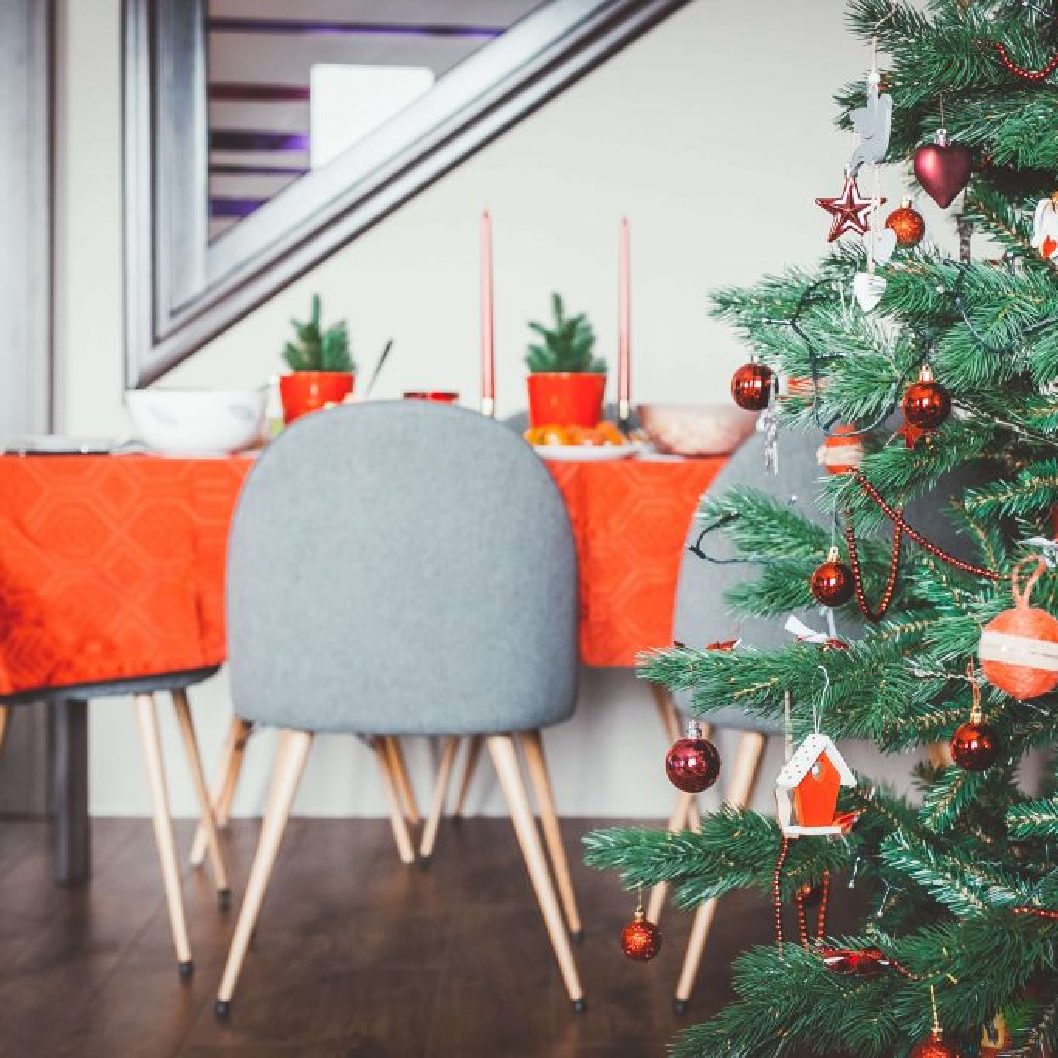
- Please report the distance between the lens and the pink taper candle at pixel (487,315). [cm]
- Roughly 304.0 cm.
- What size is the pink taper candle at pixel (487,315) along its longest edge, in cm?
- Estimated 29.1 cm.
